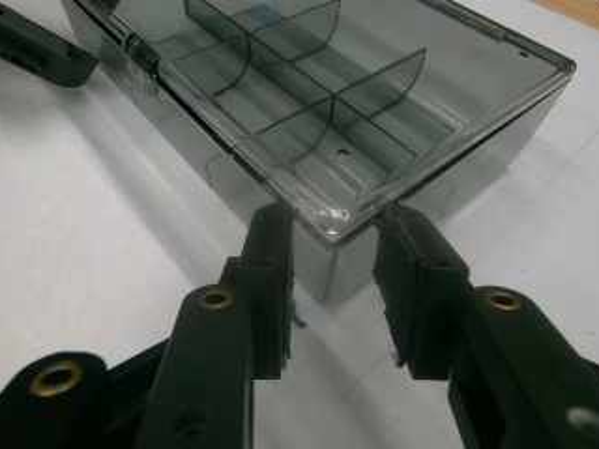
1. Between the surface at <176, 304> and the box near <328, 103>, how much farther out is the latter? Answer in a sentence.
The additional distance from the camera to the box near <328, 103>, beyond the surface at <176, 304>, is 3.0 centimetres.
2. Range to the surface at <450, 27>? Answer in a sentence.
In camera coordinates, the surface at <450, 27> has a depth of 17.3 centimetres.
3. How much is the distance from the surface at <83, 201> to the box near <328, 103>? Answer in a sentence.
From the surface at <83, 201> to the box near <328, 103> it is 10.5 centimetres.
